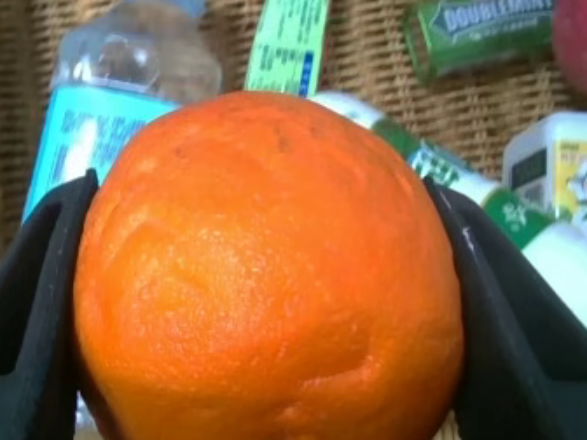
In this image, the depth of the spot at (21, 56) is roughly 0.235 m.
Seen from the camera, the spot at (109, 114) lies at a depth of 0.176 m.
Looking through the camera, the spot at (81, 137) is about 0.175 m away.
